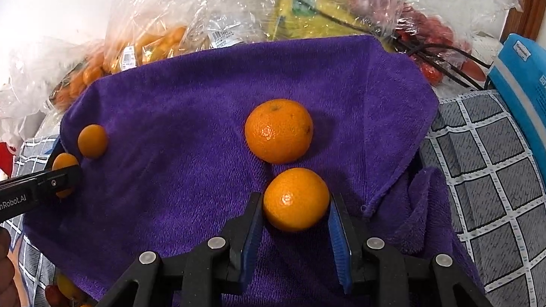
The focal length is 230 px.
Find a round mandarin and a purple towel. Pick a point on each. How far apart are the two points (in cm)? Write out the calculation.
Round mandarin: pixel (296, 197), depth ≈ 10.1 cm
Purple towel: pixel (177, 170), depth ≈ 15.1 cm
Difference in the image plane ≈ 8.6 cm
Depth difference = 15.1 - 10.1 = 5.0 cm
Total distance = sqrt(difference in the image plane^2 + depth difference^2) = sqrt(8.6^2 + 5.0^2) = 9.9 cm
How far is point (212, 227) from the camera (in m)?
0.124
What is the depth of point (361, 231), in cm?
8.1
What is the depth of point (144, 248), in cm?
11.6
